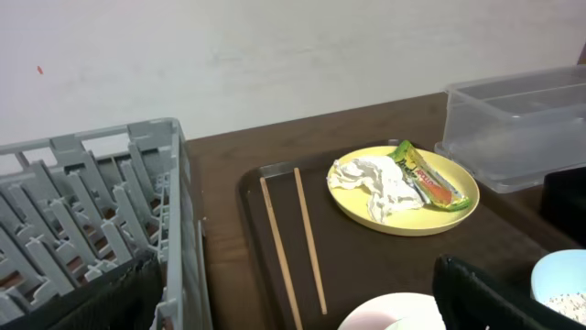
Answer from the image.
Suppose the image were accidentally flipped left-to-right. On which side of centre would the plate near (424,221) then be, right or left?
left
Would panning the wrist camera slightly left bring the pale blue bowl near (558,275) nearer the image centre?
no
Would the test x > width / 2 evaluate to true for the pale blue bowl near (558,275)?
yes
